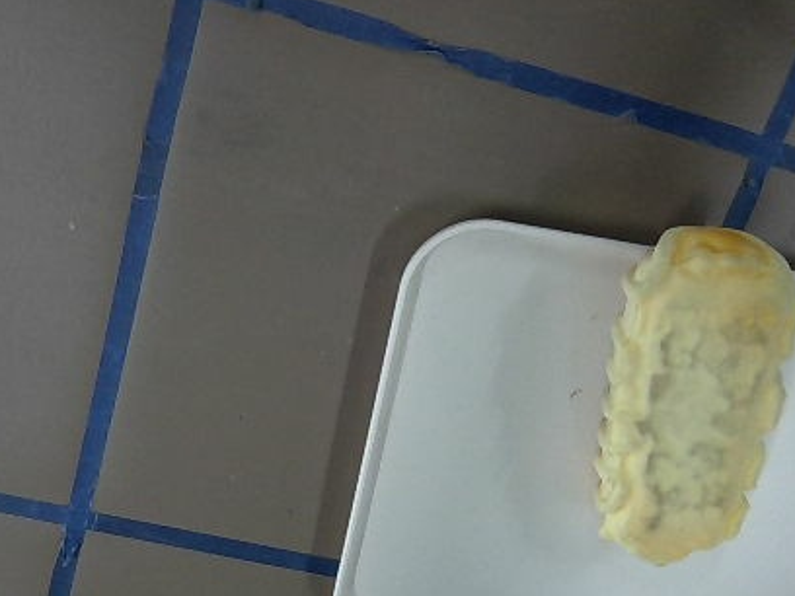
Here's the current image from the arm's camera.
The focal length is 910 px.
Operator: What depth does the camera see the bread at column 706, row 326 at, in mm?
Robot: 339 millimeters
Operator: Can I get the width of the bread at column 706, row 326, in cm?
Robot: 6.7 centimeters
